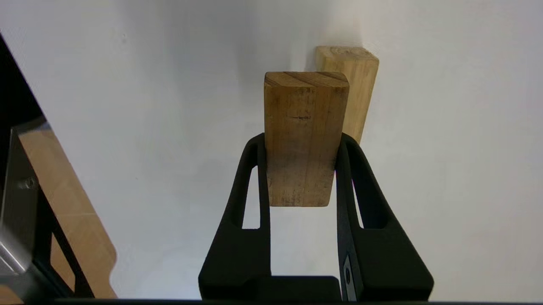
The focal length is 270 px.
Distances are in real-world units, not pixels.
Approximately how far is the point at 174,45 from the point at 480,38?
0.238 metres

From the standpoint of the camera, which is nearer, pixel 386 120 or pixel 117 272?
pixel 386 120

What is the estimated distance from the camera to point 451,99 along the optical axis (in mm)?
242

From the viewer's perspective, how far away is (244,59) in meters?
0.211

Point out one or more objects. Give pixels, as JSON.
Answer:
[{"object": "rectangular block", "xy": [303, 136]}]

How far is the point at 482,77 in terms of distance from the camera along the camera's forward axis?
23.4cm

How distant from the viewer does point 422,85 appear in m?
0.233

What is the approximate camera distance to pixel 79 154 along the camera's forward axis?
23.9cm

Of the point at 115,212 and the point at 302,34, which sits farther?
the point at 115,212

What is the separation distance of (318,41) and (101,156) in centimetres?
21.0

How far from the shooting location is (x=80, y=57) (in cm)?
20.0

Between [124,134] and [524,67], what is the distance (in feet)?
1.134

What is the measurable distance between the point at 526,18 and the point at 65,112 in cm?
37.0

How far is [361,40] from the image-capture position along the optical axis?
21.0 centimetres

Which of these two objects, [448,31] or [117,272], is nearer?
[448,31]

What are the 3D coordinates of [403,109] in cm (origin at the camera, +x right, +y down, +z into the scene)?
(11.7, -4.0, 24.3)

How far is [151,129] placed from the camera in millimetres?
234

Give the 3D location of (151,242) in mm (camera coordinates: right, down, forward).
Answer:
(-132, 98, 300)
